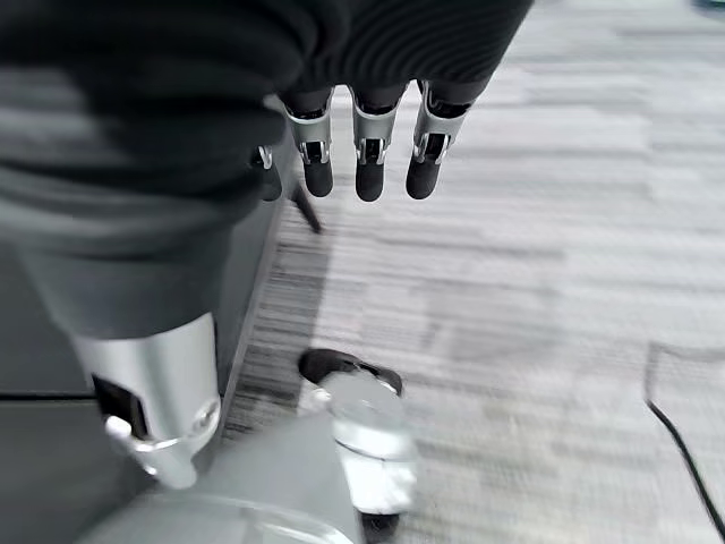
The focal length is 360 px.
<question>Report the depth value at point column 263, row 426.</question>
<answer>63 centimetres</answer>
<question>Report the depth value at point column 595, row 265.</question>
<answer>60 centimetres</answer>
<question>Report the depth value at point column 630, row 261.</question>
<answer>59 centimetres</answer>
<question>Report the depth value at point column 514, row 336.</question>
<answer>59 centimetres</answer>
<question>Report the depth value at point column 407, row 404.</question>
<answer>59 centimetres</answer>
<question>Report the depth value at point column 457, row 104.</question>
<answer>12 centimetres</answer>
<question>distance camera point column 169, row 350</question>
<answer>7 centimetres</answer>
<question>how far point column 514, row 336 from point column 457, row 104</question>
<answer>55 centimetres</answer>
